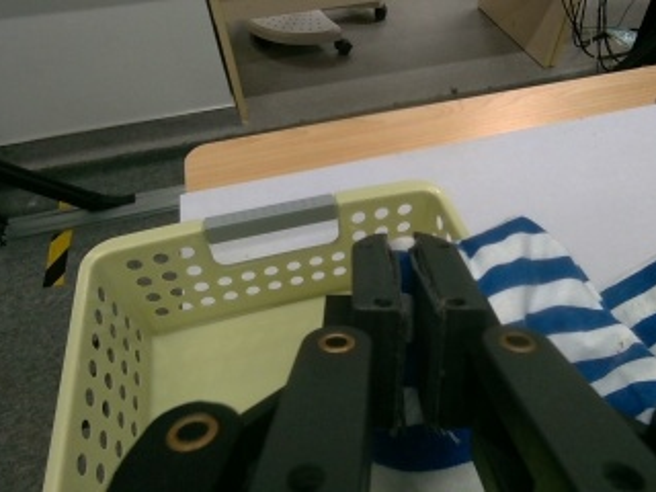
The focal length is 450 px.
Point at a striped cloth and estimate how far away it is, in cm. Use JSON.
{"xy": [616, 333], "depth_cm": 13.6}
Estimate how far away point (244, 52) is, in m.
1.78
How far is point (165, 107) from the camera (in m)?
1.36
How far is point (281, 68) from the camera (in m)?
1.70
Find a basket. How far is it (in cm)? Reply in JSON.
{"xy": [193, 322], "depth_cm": 30.6}
